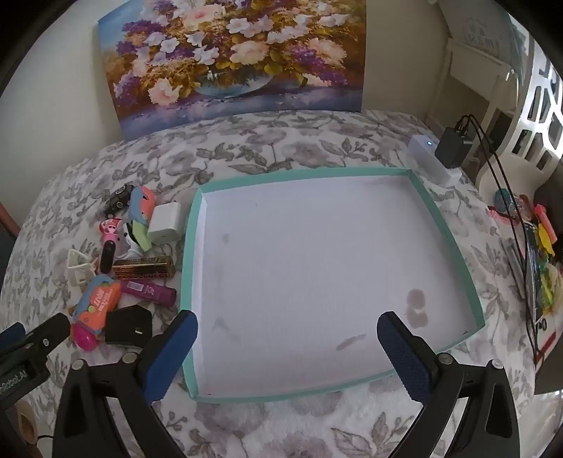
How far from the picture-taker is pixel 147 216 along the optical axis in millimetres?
237

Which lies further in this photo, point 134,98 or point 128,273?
point 134,98

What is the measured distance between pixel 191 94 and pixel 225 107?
8.5cm

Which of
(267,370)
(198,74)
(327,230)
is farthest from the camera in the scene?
(198,74)

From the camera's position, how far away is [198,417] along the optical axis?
0.465ft

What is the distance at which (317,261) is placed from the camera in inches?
8.64

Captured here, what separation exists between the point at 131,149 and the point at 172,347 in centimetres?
51.4

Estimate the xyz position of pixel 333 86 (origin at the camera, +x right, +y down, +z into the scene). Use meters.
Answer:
(0.103, -0.347, 0.360)

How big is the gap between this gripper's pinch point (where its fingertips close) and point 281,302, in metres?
0.07

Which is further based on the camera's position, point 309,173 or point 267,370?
point 309,173

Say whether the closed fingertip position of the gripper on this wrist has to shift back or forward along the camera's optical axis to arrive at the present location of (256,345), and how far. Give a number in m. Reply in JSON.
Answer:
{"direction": "forward", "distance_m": 0.050}

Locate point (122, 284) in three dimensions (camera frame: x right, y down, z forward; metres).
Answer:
(-0.192, 0.042, 0.200)

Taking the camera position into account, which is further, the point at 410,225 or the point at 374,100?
the point at 374,100

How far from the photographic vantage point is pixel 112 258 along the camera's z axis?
0.667 ft

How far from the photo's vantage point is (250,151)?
322mm

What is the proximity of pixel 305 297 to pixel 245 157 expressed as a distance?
0.768 ft

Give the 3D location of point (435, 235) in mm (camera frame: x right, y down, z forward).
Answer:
(192, -16, 228)

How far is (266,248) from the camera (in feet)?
0.75

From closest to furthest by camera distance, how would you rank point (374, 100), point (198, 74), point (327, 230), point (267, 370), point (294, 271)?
point (267, 370)
point (294, 271)
point (327, 230)
point (198, 74)
point (374, 100)

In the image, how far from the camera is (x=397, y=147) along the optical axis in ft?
1.10

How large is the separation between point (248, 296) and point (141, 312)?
11.3cm

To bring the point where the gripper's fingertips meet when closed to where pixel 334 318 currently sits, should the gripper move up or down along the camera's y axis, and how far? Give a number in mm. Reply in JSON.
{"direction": "down", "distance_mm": 29}

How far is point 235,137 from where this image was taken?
34.7cm

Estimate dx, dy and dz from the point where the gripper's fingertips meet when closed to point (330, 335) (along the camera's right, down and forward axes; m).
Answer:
(0.039, 0.042, 0.053)

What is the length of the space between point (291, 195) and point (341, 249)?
9.4 centimetres

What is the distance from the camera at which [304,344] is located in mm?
179

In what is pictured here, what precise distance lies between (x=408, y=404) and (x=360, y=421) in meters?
0.05
